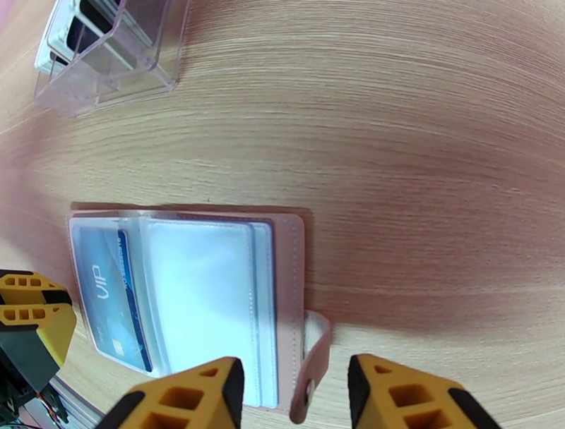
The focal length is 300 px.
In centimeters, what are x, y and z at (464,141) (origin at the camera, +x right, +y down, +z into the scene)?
(6.7, -3.1, 9.8)

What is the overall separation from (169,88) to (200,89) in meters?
0.017

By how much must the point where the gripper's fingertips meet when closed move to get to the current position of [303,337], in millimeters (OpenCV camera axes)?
(2, 3, 37)

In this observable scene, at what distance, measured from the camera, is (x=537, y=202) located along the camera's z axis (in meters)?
0.092

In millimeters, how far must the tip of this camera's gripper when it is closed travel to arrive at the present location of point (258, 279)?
46

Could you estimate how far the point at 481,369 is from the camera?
0.108 metres

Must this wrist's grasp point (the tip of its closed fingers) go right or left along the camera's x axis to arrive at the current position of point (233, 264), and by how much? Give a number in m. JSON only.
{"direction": "left", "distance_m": 0.028}

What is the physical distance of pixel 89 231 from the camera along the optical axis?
139mm

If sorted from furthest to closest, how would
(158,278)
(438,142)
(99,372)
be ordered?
(99,372)
(158,278)
(438,142)

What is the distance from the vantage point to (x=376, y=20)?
0.323ft

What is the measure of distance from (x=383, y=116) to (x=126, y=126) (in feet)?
0.423

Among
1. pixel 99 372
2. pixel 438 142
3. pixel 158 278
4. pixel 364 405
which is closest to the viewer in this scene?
pixel 364 405

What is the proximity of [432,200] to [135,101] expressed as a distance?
151 millimetres

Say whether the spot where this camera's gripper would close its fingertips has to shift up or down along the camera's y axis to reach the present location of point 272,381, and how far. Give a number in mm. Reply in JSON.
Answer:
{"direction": "down", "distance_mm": 30}

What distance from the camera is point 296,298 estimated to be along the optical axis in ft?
0.408

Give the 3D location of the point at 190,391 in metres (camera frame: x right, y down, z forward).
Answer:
(-0.028, 0.046, 0.068)

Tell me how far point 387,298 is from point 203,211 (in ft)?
0.289

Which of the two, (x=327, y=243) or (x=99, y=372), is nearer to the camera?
(x=327, y=243)

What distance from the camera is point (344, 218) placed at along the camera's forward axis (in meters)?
0.115

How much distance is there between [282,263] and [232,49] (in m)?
0.098

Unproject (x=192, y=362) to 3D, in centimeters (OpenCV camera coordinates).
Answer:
(-5.4, 7.6, 14.0)

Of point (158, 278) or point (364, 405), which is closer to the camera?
point (364, 405)

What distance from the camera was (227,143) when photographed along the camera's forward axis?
0.122m

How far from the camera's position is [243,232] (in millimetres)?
121

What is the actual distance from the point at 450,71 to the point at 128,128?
0.157 meters

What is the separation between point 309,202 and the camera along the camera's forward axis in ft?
0.385

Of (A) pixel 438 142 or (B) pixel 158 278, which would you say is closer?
(A) pixel 438 142
